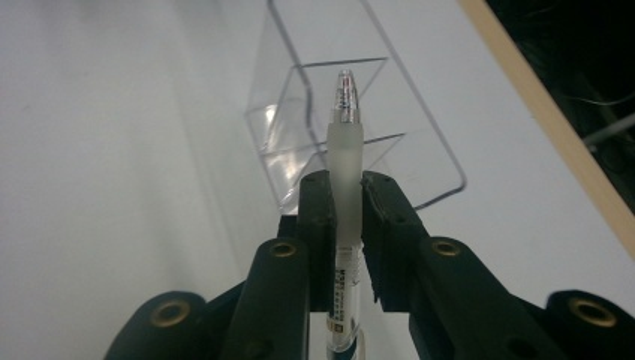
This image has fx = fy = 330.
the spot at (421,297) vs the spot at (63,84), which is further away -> The spot at (63,84)
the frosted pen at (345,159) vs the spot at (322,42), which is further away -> The spot at (322,42)
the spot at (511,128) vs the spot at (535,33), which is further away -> The spot at (535,33)
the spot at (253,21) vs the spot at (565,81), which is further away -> The spot at (565,81)
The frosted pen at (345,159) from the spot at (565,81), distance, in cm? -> 204.7 centimeters
